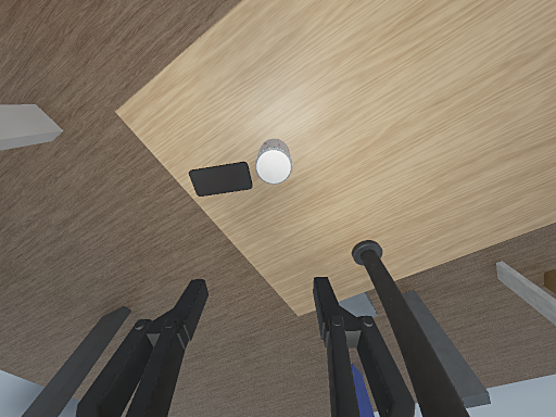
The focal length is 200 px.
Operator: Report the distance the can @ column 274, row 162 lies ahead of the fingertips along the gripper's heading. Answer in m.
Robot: I'd say 0.289 m.
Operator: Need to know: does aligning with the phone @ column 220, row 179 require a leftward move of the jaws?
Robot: yep
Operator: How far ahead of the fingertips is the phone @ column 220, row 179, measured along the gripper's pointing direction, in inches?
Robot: Close to 15.4 in.
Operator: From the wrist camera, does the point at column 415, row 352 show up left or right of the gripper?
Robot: For the point at column 415, row 352, it's right.
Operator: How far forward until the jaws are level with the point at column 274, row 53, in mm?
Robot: It's 393 mm.
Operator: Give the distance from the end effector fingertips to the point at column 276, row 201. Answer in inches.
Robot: It measures 16.6 in.
